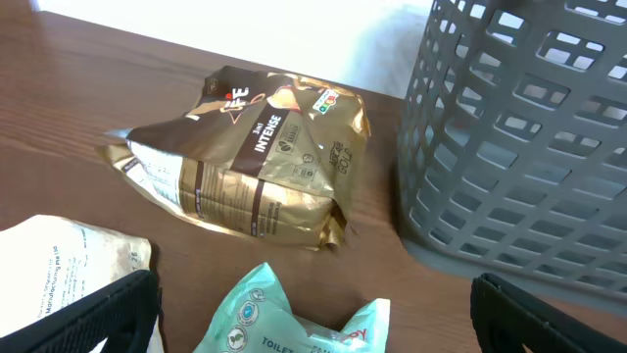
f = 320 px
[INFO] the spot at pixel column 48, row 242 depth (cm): 19.5
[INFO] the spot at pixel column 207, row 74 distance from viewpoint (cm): 52.2
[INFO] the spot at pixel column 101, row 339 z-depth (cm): 7.3
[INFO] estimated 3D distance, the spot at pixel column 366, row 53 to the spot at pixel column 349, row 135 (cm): 26.8
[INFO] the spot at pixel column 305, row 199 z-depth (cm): 25.0
